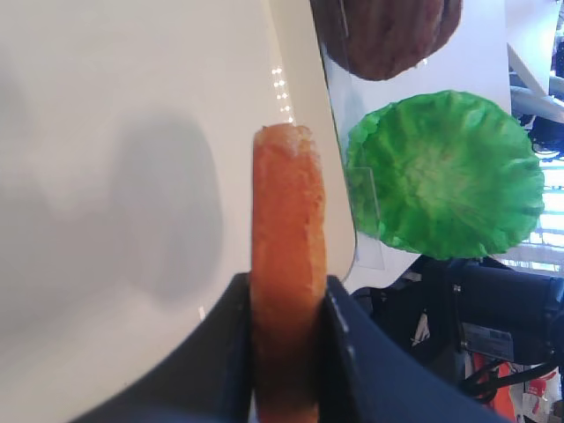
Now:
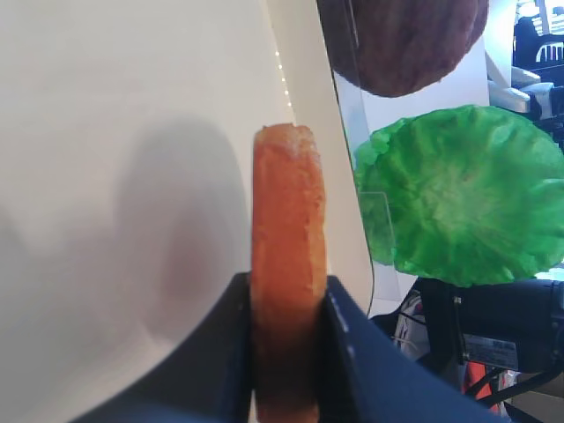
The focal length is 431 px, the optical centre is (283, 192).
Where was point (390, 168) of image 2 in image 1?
[379, 147]
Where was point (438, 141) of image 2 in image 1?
[420, 123]
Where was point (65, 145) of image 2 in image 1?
[90, 95]
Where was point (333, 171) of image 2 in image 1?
[322, 144]
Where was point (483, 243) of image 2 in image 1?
[460, 219]
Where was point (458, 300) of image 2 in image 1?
[458, 289]
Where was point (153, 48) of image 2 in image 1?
[164, 27]
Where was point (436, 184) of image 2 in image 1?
[419, 163]
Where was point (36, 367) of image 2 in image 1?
[58, 259]
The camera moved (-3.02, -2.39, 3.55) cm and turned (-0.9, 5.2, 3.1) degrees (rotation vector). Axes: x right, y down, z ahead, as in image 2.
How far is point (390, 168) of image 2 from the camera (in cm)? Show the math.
In image 1: (379, 147)
Lens distortion: small
Corrected for the turn = (379, 147) rotated by (0.9, -5.2, -3.1) degrees = (336, 137)
Parallax in x = 336 - 390 = -54 px
Pixels from centre = 336 - 283 = 53 px
Depth = (focal length * move right - pixels from centre * move ahead) / parallax = (431 * (-3.02) - 53 * 3.55) / (-54) = (-1301.62 - 188.15) / (-54) = -1489.77 / (-54) = 27.6 cm
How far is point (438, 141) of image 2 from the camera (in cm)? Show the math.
In image 1: (420, 123)
Lens distortion: small
Corrected for the turn = (420, 123) rotated by (0.9, -5.2, -3.1) degrees = (374, 112)
Parallax in x = 374 - 438 = -64 px
Pixels from centre = 374 - 283 = 91 px
Depth = (focal length * move right - pixels from centre * move ahead) / parallax = (431 * (-3.02) - 91 * 3.55) / (-64) = (-1301.62 - 323.05) / (-64) = -1624.67 / (-64) = 25.4 cm
